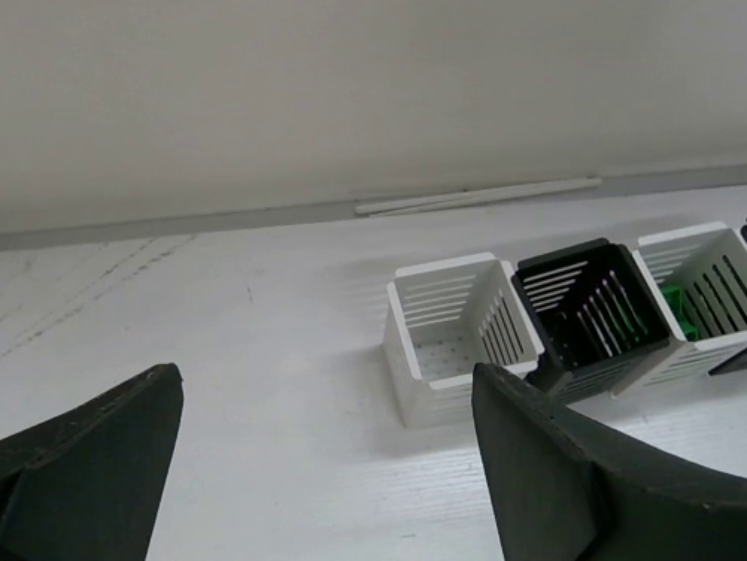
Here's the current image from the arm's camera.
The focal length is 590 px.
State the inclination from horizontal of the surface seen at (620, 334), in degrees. 89
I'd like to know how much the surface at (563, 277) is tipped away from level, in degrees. 90
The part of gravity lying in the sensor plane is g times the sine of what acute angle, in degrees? 30
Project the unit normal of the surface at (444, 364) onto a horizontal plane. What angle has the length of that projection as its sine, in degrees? 2
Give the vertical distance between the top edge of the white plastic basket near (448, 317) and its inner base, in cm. 10.5
